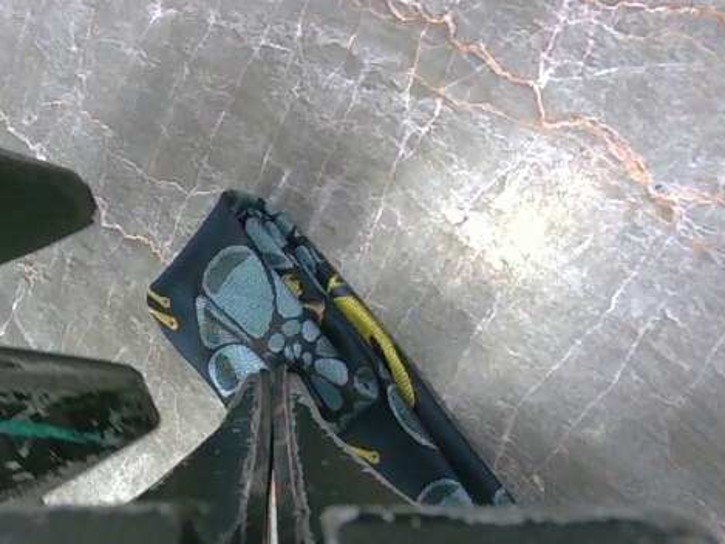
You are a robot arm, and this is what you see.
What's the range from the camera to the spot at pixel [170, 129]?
18.6 centimetres

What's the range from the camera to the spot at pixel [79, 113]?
20.3 centimetres

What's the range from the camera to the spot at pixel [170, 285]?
15.3 centimetres

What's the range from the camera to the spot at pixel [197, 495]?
7.9 centimetres

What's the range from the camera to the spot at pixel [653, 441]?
13.2 centimetres

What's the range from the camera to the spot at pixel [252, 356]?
14.6 centimetres

